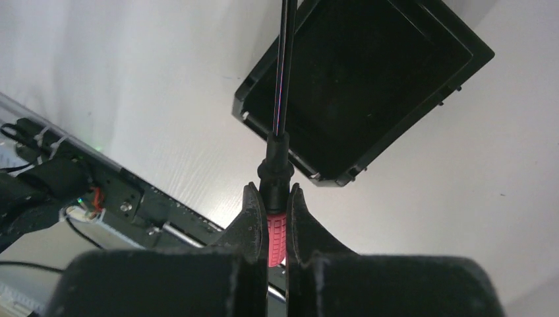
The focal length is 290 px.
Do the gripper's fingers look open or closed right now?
Closed, or nearly so
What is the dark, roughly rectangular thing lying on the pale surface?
A black bin or tray
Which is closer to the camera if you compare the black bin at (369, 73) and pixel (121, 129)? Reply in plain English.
The black bin at (369, 73), it seems.
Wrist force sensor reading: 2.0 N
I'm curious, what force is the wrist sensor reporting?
The wrist sensor is reporting a force of 2.0 N.
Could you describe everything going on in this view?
A gripper reaches in from the bottom over a pale, smooth surface, with a slim dark rod-like object and a bit of red textured material lined up at its fingertips. A black rectangular container sits at an angle near the top. On the left, a dark rail with cables and other hardware runs along the edge of the surface.
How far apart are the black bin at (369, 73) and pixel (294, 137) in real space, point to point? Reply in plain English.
Approximately 9.1 cm.
